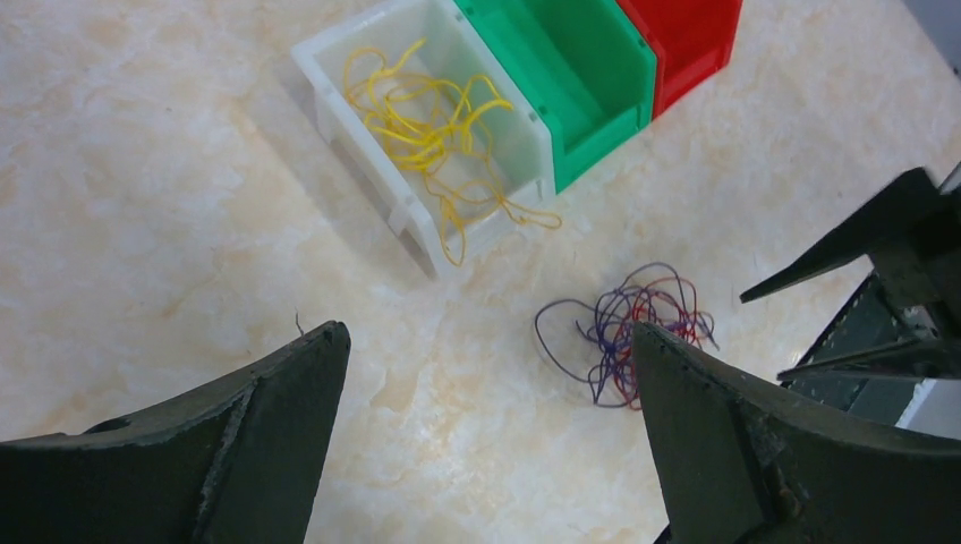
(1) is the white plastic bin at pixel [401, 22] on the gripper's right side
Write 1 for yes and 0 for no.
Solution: 0
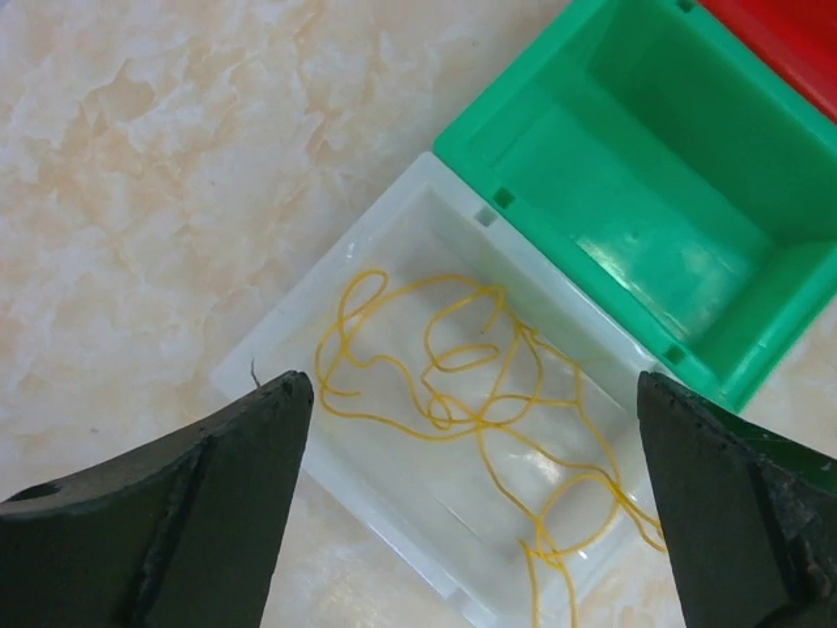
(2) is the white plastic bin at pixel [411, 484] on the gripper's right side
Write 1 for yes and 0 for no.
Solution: 0
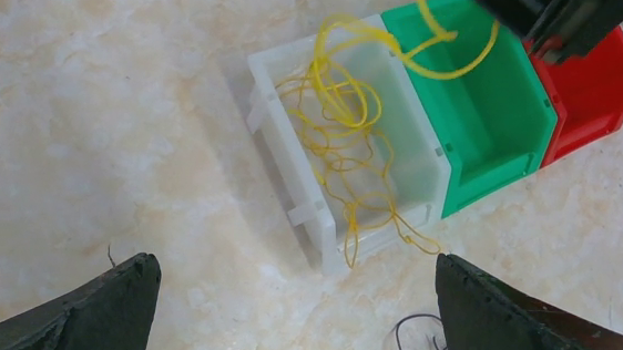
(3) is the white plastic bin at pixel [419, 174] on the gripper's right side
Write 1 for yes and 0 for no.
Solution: 1
